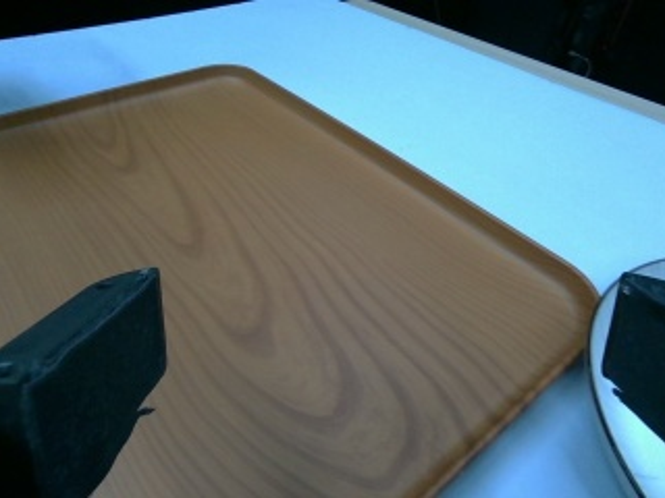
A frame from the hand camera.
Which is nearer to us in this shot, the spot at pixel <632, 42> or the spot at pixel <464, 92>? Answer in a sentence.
The spot at pixel <464, 92> is nearer.
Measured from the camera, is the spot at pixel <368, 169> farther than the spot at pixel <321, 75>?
nope
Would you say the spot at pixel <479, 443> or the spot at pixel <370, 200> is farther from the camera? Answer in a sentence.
The more distant is the spot at pixel <370, 200>.
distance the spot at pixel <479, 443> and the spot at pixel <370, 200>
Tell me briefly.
roughly 15.8 cm
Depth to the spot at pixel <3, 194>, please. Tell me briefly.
Looks like 28.4 cm.
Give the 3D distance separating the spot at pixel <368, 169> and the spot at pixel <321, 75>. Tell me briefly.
Around 17.3 cm, point to point.
